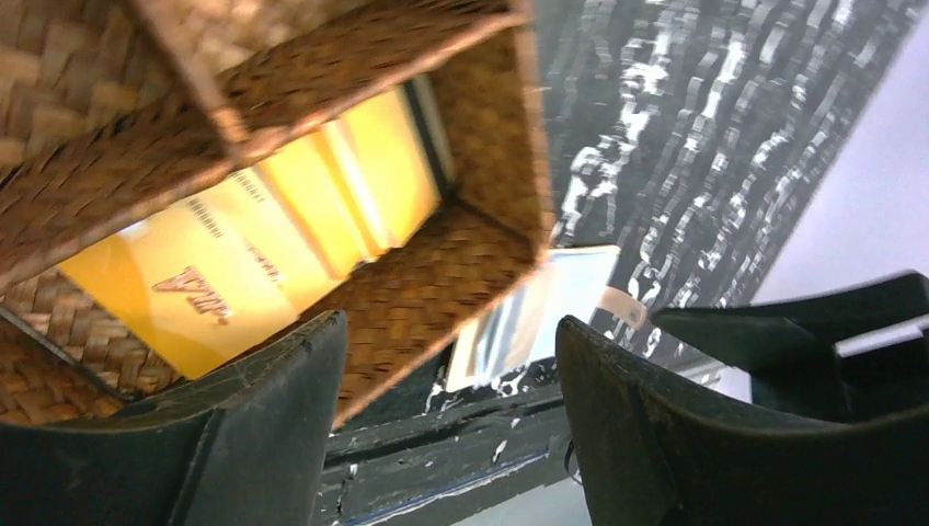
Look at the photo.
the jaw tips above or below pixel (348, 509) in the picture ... above
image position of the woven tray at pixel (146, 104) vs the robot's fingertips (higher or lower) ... higher
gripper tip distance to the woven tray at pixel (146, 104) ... 0.129 m
